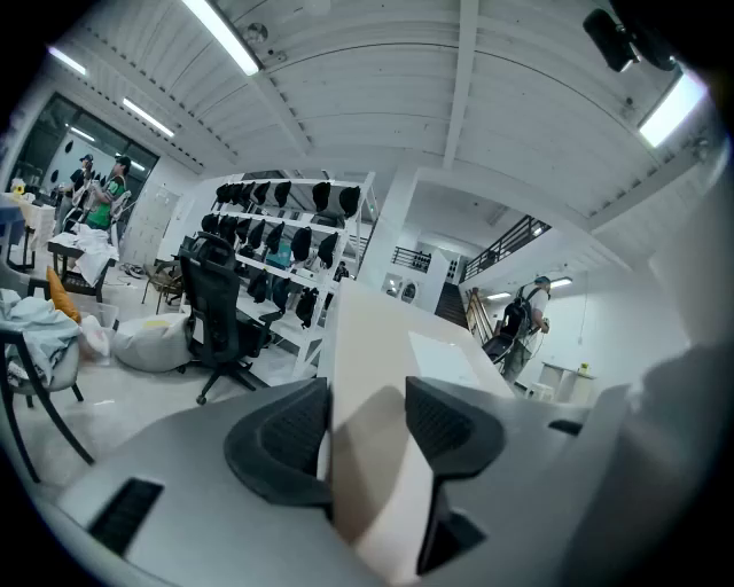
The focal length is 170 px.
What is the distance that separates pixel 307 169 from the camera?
2312mm

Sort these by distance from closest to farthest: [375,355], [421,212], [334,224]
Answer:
1. [375,355]
2. [334,224]
3. [421,212]

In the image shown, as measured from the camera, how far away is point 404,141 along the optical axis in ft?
5.408

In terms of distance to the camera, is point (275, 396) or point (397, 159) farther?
point (397, 159)

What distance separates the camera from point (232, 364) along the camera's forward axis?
1.198m

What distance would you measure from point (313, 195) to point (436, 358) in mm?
1466

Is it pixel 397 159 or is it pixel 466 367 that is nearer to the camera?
pixel 466 367

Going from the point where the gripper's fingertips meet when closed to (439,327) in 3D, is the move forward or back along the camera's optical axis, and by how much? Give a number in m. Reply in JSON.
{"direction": "forward", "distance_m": 0.063}

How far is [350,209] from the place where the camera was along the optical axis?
119.6cm

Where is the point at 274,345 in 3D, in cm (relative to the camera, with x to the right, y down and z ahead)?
(-111.4, 62.1, 191.2)

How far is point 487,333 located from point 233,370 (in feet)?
15.739

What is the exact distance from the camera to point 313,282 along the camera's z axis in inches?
47.79

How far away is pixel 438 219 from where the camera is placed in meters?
6.410

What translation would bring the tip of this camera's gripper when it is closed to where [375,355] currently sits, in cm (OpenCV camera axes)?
(-0.2, -1.0, 0.7)

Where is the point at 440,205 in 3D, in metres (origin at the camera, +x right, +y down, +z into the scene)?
(2.942, -3.526, 6.116)

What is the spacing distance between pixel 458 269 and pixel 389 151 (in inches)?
261.45

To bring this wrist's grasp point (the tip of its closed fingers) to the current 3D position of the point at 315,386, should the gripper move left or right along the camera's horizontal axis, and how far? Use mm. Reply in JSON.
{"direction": "left", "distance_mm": 34}

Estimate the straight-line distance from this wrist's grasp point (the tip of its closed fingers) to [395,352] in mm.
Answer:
22

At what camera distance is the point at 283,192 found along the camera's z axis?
135.5 cm

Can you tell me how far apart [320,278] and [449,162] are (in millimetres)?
1877

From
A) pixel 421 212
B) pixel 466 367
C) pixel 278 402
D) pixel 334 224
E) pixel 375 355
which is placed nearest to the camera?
pixel 278 402

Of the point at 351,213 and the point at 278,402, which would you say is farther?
the point at 351,213

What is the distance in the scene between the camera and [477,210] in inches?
224.41

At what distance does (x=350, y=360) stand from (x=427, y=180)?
2.381 meters

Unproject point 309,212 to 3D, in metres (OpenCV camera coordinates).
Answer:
(-0.726, -1.036, 2.007)

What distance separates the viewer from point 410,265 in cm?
733.1

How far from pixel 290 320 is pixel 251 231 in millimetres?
911
